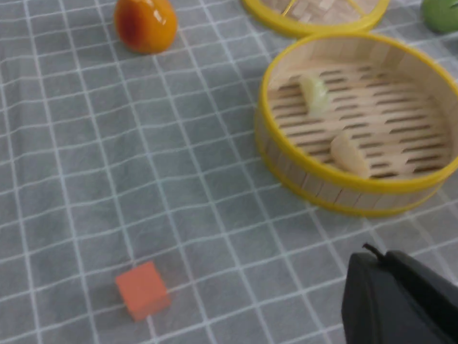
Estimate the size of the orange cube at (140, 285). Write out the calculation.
Physical span ~ 4.3 cm
Endpoints: (132, 269), (154, 312)
Span in pixels = sqrt((154 - 132)**2 + (312 - 269)**2) = 48 px
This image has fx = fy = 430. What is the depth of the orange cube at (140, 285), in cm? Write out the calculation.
Depth = focal length * physical span / span in pixels = 430 * 4.3 / 48 = 38.5 cm
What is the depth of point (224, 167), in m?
0.49
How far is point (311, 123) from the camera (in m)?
0.49
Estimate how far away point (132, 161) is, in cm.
48.4
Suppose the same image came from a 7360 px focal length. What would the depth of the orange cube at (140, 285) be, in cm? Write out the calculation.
Depth = focal length * physical span / span in pixels = 7360 * 4.3 / 48 = 659.3 cm
